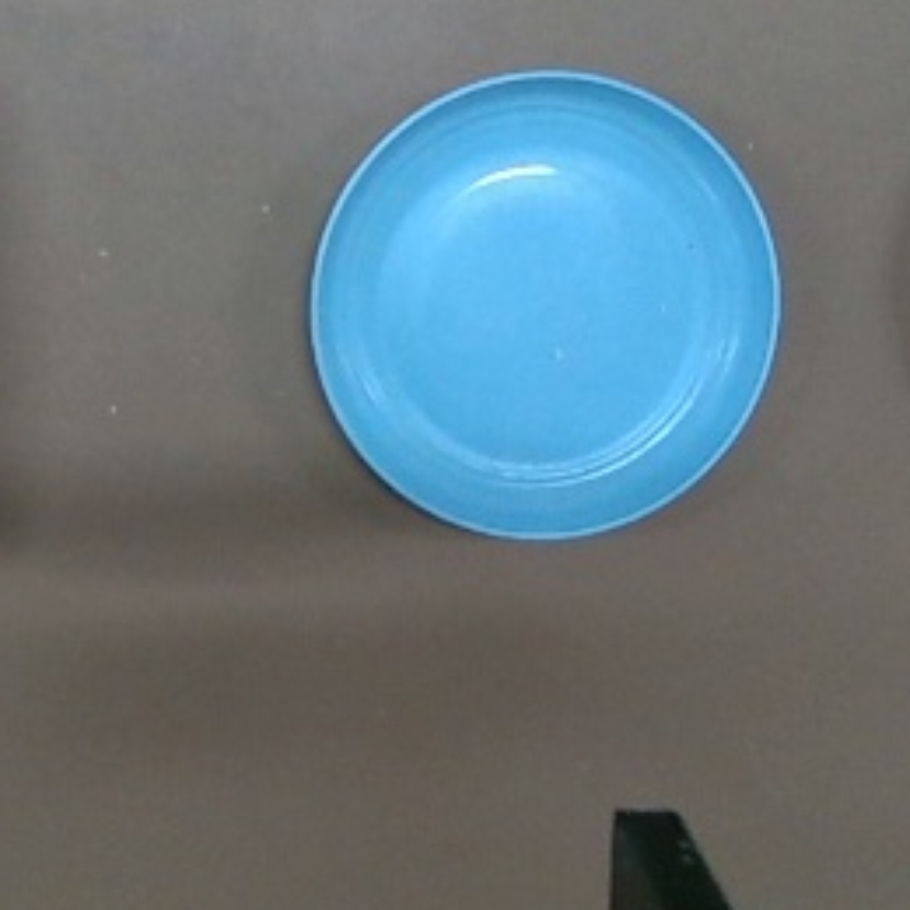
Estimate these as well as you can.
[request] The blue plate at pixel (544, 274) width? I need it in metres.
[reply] 0.199 m
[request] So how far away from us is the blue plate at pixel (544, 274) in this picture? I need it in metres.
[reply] 0.591 m
